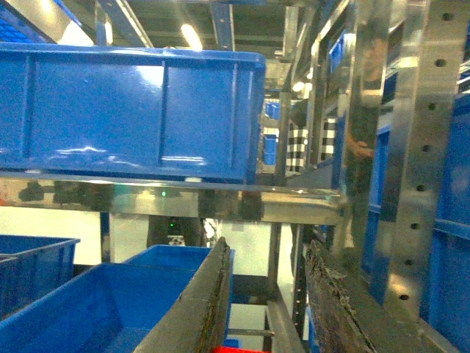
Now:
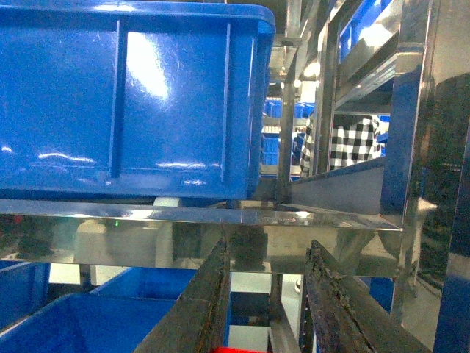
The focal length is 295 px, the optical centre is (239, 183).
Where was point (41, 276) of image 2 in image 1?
[67, 257]
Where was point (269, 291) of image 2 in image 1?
[266, 274]
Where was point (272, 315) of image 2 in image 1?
[269, 295]
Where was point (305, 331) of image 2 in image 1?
[298, 310]
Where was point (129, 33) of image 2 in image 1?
[169, 68]
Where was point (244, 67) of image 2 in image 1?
[246, 92]
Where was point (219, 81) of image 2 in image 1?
[229, 101]
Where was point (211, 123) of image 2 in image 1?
[223, 129]
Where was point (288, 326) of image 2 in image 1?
[282, 302]
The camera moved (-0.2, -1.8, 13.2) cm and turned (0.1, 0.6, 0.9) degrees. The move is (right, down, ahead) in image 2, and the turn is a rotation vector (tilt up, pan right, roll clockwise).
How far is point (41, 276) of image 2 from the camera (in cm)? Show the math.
Same point in image 1: (67, 257)
Lens distortion: small
Corrected for the turn = (67, 257) rotated by (-0.1, -0.6, -0.9) degrees = (64, 261)
Disparity in x = 64 - 41 = 23 px
Pixels from centre = 64 - 239 = -175 px
Depth = (focal length * move right - pixels from centre * move ahead) / disparity = (295 * (-0.2) - (-175) * 13.2) / 23 = (-59 - (-2310)) / 23 = 2251 / 23 = 97.9 cm
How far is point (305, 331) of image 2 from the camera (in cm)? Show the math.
Same point in image 1: (298, 310)
Lens distortion: small
Corrected for the turn = (298, 310) rotated by (-0.1, -0.6, -0.9) degrees = (297, 309)
Disparity in y = 309 - 331 = -22 px
Pixels from centre = 309 - 183 = 126 px
Depth = (focal length * move down - pixels from centre * move ahead) / disparity = (295 * (-1.8) - 126 * 13.2) / (-22) = (-531 - 1663.2) / (-22) = -2194.2 / (-22) = 99.7 cm
